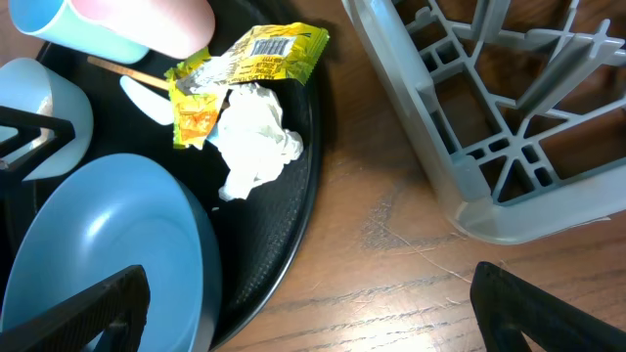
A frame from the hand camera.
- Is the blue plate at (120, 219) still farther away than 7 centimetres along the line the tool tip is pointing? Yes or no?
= Yes.
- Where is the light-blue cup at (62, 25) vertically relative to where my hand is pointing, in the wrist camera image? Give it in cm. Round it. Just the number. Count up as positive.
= 7
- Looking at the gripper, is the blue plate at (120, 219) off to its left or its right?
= left
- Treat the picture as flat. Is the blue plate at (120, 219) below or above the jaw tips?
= Above.
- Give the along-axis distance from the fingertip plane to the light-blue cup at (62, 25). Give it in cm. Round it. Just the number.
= 18
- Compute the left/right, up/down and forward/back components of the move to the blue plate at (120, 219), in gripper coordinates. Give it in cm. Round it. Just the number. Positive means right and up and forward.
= -17, -8, 16
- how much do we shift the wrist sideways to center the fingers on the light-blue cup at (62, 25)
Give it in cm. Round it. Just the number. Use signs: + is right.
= -18
